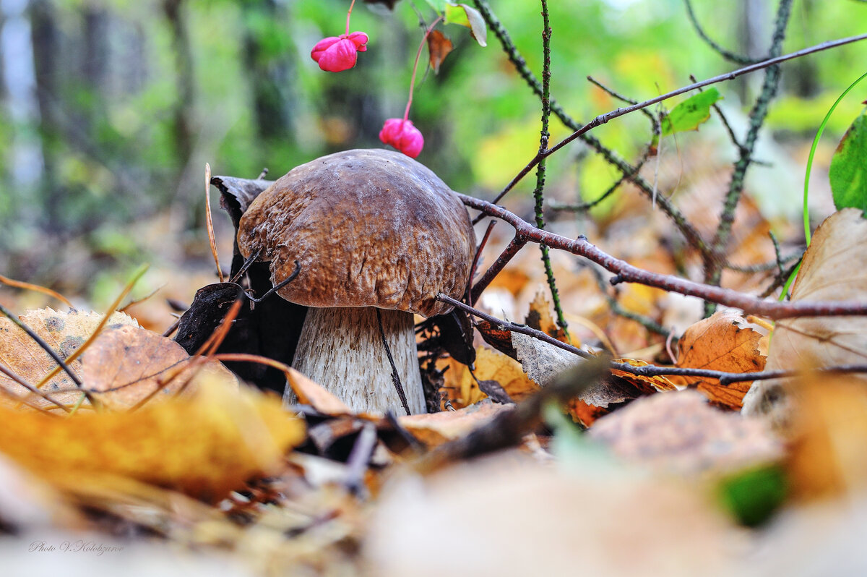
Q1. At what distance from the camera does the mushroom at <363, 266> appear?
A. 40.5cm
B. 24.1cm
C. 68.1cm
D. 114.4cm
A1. B

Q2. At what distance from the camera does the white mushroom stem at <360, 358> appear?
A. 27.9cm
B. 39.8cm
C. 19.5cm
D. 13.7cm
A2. A

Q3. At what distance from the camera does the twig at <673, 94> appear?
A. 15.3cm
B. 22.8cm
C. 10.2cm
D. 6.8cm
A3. B

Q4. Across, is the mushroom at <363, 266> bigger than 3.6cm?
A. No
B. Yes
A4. B

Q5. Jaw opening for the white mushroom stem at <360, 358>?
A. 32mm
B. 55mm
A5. B

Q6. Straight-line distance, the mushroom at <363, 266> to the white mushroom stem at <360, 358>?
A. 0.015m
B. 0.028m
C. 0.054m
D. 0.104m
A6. C

